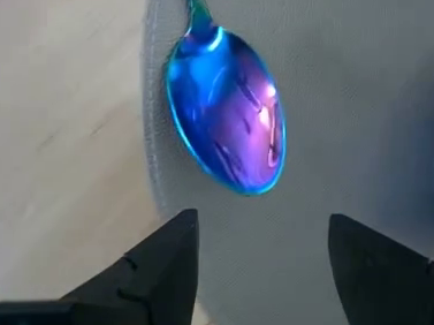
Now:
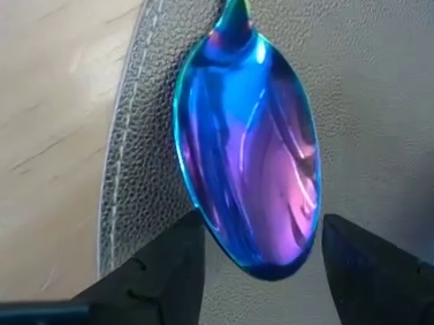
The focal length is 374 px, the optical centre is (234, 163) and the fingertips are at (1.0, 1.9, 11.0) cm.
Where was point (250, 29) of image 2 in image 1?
[213, 26]
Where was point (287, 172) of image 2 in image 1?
[251, 116]
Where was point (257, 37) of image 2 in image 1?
[218, 29]
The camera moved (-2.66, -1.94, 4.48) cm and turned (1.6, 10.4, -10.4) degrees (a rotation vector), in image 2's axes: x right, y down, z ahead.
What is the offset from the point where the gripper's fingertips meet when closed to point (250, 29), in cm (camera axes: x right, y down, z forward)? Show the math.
Match in image 1: (213, 26)
Lens distortion: small
With the camera's turn undone = (213, 26) rotated by (-1.6, -10.4, 10.4) degrees = (169, 27)
Disparity in x = 169 - 250 = -81 px
Pixels from centre = 169 - 234 = -65 px
Depth = (focal length · move right - pixels from centre · move ahead) / disparity = (374 · (-2.66) - (-65) · 4.48) / (-81) = (-994.84 - (-291.2)) / (-81) = -703.64 / (-81) = 8.7 cm
Right of the camera = (x - centre x) · depth / focal length = (250 - 234) · 8.7 / 374 = 0.4 cm
Down from the camera = (y - centre y) · depth / focal length = (29 - 163) · 8.7 / 374 = -3.1 cm
From the fingertips = (right, down, depth) - fingertips = (0.4, -3.1, 8.7) - (1.0, 1.9, 11.0) = (-0.6, -5.0, -2.3) cm
If I closed now, would that point be between the fingertips? no
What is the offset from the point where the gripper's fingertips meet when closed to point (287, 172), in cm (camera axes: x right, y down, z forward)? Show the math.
Match in image 1: (251, 116)
Lens distortion: small
With the camera's turn undone = (251, 116) rotated by (-1.6, -10.4, 10.4) degrees = (191, 124)
Disparity in x = 191 - 287 = -96 px
Pixels from centre = 191 - 234 = -43 px
Depth = (focal length · move right - pixels from centre · move ahead) / disparity = (374 · (-2.66) - (-43) · 4.48) / (-96) = (-994.84 - (-192.64)) / (-96) = -802.2 / (-96) = 8.4 cm
Right of the camera = (x - centre x) · depth / focal length = (287 - 234) · 8.4 / 374 = 1.2 cm
Down from the camera = (y - centre y) · depth / focal length = (172 - 163) · 8.4 / 374 = 0.2 cm
From the fingertips = (right, down, depth) - fingertips = (1.2, 0.2, 8.4) - (1.0, 1.9, 11.0) = (0.2, -1.7, -2.6) cm
If I closed now, would that point be between the fingertips? no
